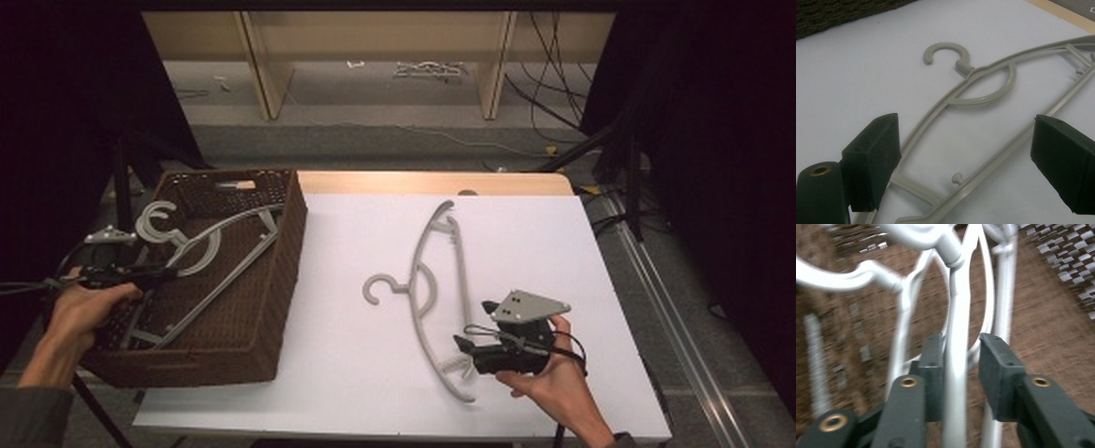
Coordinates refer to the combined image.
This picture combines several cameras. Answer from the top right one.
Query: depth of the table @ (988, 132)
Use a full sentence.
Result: The estimated depth of the table @ (988, 132) from the camera is 8.7 inches.
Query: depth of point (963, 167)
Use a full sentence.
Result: The estimated depth of point (963, 167) from the camera is 7.7 inches.
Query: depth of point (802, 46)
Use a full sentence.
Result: The estimated depth of point (802, 46) from the camera is 11.4 inches.
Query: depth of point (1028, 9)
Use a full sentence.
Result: The estimated depth of point (1028, 9) from the camera is 15.3 inches.
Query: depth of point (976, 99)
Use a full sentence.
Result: The estimated depth of point (976, 99) from the camera is 9.3 inches.
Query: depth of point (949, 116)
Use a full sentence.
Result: The estimated depth of point (949, 116) from the camera is 9.1 inches.
